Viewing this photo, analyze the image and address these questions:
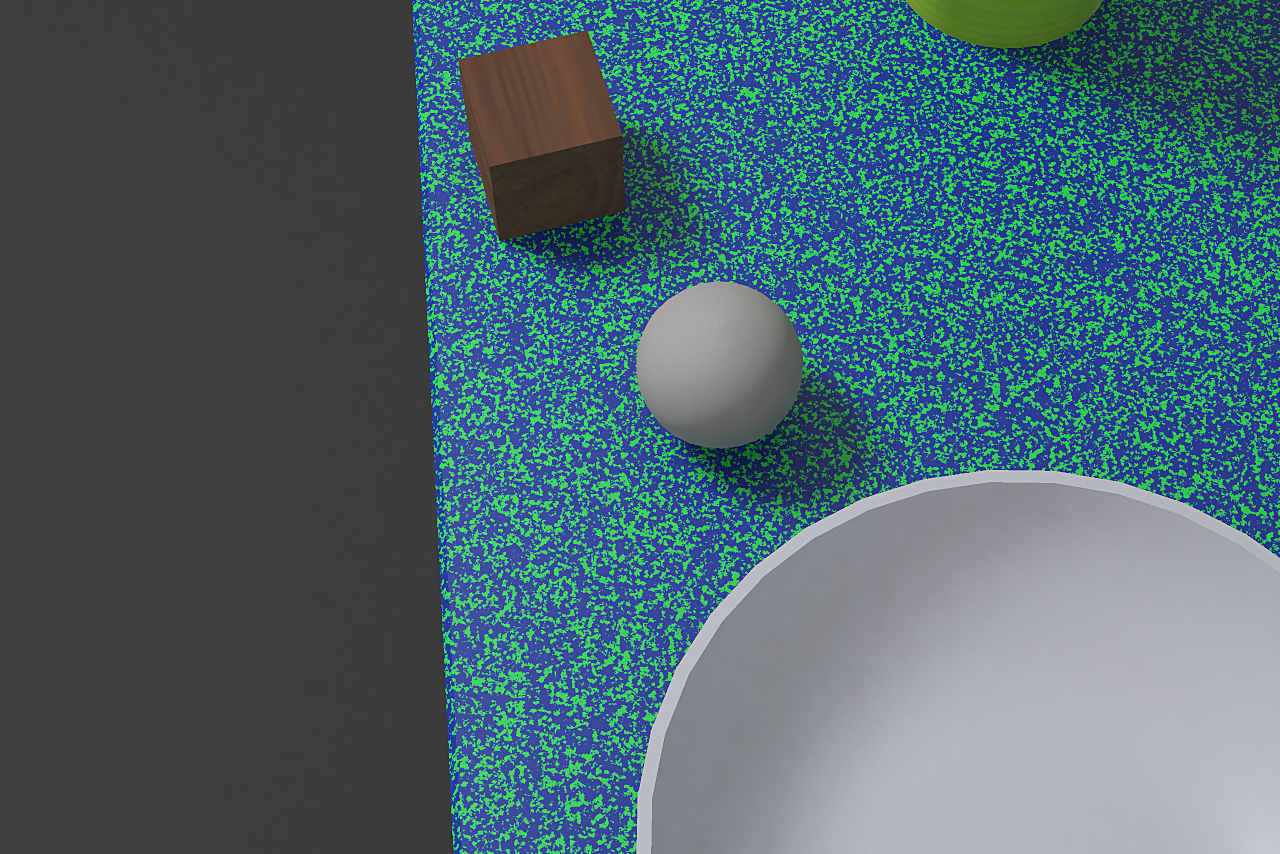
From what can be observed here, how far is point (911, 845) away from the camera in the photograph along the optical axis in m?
0.466

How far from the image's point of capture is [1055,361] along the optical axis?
52.6 centimetres

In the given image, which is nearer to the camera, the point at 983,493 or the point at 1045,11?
the point at 983,493

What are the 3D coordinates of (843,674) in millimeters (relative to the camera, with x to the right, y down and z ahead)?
(46, 56, 477)

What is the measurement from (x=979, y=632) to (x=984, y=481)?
1.48 inches

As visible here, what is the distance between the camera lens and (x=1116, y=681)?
0.480 meters

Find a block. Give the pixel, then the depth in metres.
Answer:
(544,135), 0.519 metres

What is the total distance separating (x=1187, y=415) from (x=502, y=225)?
6.99 inches

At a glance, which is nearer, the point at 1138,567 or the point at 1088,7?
the point at 1138,567

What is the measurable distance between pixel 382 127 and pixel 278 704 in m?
0.398

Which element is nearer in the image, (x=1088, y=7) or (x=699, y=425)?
(x=699, y=425)

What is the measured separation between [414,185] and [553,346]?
0.845m

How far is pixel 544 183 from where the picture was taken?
1.731 ft

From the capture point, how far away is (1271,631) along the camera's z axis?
0.464m

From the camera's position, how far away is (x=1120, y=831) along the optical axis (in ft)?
1.532

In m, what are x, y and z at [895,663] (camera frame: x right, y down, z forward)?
(0.058, 0.054, 0.480)

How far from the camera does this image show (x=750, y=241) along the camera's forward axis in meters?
0.544

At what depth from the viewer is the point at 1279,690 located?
465 millimetres
